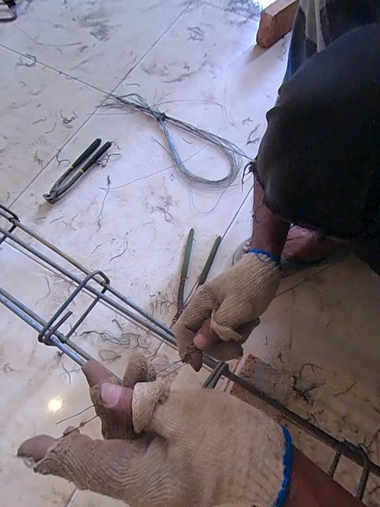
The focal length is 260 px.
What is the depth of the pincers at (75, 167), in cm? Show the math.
Edge pixels: (108, 141), (49, 203)
Actual size ~ 22.3 cm
Size in the image = sqrt((108 - 49)**2 + (203 - 141)**2) = 86 px
Distance from the camera = focal length * actual size / size in the image = 260 * 22.3 / 86 = 67.4 cm
